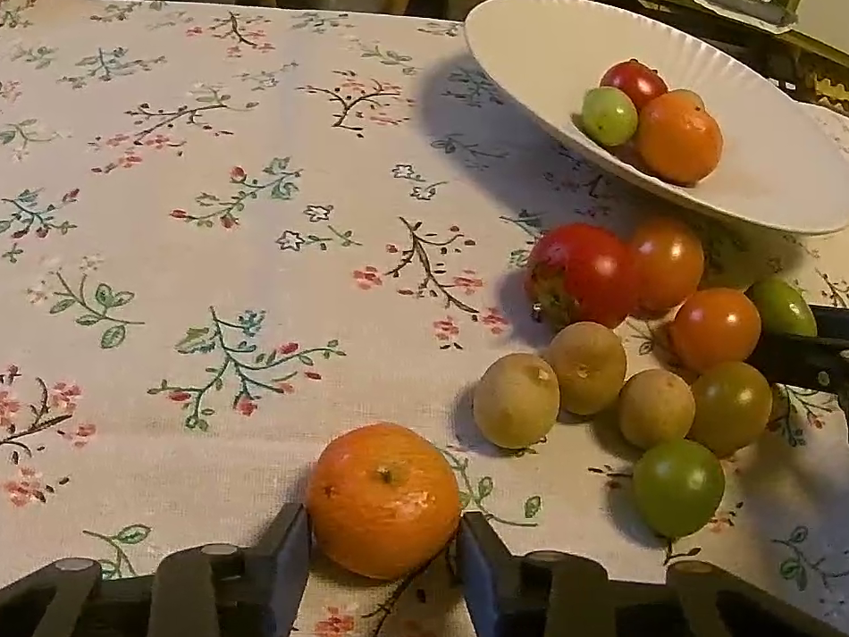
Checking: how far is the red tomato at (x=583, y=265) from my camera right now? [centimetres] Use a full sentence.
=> The camera is separated from the red tomato at (x=583, y=265) by 20.0 centimetres.
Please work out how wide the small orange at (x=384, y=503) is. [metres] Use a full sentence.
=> The breadth of the small orange at (x=384, y=503) is about 0.034 metres.
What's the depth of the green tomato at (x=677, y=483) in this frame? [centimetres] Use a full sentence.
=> Relative to the camera, the green tomato at (x=677, y=483) sits at a depth of 16.5 centimetres.
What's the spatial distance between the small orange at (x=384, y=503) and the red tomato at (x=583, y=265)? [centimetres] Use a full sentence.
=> The Euclidean distance from the small orange at (x=384, y=503) to the red tomato at (x=583, y=265) measures 10.5 centimetres.
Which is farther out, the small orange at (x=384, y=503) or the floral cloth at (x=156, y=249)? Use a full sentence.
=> Between the small orange at (x=384, y=503) and the floral cloth at (x=156, y=249), the greater distance from the camera belongs to the floral cloth.
